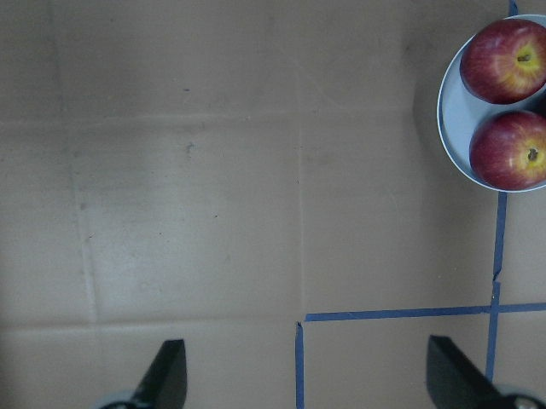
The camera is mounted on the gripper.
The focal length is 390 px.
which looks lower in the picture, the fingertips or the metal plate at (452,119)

the fingertips

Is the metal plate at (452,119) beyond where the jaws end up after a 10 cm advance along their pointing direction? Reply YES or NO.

YES

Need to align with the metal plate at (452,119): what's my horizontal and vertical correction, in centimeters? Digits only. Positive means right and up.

[+18.0, +12.5]

